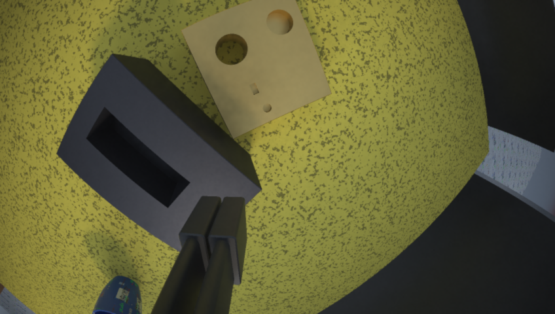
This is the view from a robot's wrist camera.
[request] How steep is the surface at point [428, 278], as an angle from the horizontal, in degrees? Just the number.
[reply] 90
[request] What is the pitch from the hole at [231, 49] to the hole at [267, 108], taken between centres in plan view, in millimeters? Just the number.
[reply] 51
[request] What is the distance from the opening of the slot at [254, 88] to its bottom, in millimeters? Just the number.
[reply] 3
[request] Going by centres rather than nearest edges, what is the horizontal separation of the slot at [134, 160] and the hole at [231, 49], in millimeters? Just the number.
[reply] 92
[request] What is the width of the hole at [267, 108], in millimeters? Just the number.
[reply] 7
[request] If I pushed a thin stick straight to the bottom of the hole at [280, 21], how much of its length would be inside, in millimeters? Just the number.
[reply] 10
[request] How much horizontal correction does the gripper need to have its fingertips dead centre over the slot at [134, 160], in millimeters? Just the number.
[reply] 59
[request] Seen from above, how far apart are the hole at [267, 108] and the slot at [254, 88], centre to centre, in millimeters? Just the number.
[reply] 18
